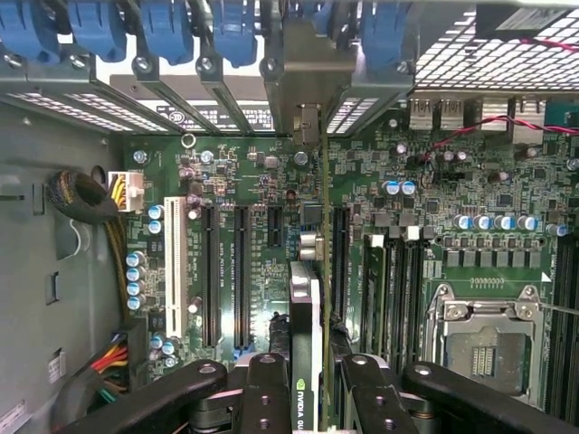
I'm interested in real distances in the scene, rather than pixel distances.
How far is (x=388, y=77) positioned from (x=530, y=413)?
0.315 ft

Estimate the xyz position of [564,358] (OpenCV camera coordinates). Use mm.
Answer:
(180, 90, 230)

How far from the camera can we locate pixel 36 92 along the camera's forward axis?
0.124m

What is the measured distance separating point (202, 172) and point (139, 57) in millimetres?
115

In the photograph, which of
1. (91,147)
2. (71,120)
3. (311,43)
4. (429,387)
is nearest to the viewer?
(429,387)

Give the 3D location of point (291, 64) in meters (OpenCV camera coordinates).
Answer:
(0.001, -0.049, 0.112)

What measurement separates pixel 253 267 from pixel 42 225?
11.5 cm

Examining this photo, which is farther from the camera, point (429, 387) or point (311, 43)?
point (311, 43)

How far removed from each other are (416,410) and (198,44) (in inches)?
4.71

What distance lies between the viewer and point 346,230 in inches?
8.68

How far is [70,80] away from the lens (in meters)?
0.112

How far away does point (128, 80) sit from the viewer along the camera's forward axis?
0.120 m

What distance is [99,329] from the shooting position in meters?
0.207

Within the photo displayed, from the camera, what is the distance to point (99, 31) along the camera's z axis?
9.8cm

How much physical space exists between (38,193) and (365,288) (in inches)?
7.25

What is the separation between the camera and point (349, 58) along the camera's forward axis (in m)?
0.111

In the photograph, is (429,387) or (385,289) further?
(385,289)

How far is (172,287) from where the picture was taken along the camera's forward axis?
0.710 ft

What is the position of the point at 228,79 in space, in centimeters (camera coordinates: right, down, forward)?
(-2.0, -4.6, 11.6)

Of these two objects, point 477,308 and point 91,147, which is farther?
point 477,308

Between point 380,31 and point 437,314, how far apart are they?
0.163 meters

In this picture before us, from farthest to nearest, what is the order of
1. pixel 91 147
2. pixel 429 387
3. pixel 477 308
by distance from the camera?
pixel 477 308 > pixel 91 147 > pixel 429 387

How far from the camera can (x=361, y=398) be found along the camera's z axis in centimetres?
8.2
